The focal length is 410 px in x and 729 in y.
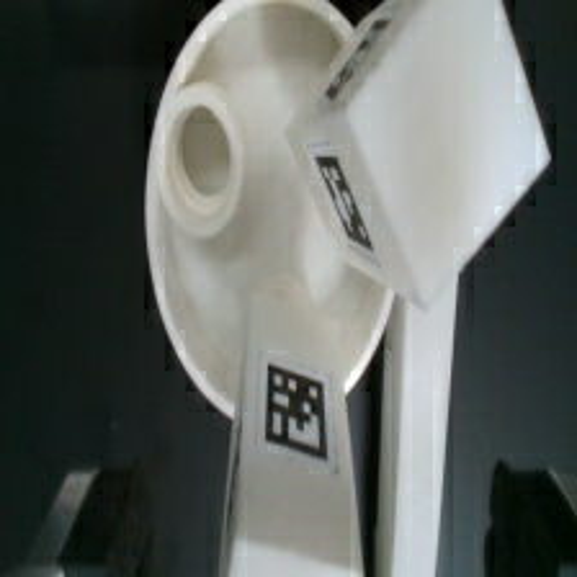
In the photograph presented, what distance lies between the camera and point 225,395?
173 millimetres

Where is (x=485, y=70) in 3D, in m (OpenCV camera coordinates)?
(0.044, -0.027, 0.092)

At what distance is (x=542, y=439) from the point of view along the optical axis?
0.21 metres

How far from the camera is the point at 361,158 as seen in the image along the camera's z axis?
96 millimetres

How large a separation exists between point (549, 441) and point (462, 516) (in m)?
0.05

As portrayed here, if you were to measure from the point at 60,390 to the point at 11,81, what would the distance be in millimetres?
83

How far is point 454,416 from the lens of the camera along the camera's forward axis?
209mm

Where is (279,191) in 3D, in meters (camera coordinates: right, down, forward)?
(-0.006, -0.023, 0.179)

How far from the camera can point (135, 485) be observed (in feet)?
0.25

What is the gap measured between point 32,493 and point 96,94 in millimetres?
122

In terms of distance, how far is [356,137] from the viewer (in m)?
0.09

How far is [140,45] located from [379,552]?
0.18 m

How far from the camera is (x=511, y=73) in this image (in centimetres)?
9.2

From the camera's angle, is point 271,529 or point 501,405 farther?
point 501,405

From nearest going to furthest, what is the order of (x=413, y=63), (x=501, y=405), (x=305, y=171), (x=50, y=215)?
1. (x=413, y=63)
2. (x=305, y=171)
3. (x=50, y=215)
4. (x=501, y=405)

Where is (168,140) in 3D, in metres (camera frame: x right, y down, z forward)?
(-0.047, -0.030, 0.153)

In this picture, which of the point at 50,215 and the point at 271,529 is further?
the point at 50,215

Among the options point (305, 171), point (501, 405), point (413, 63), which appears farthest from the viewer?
point (501, 405)

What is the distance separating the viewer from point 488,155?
0.10m

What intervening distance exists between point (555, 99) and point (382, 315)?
9.8 cm

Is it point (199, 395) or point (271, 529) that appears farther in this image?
point (199, 395)

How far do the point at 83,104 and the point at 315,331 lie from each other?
11.5cm

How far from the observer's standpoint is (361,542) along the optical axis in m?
0.22
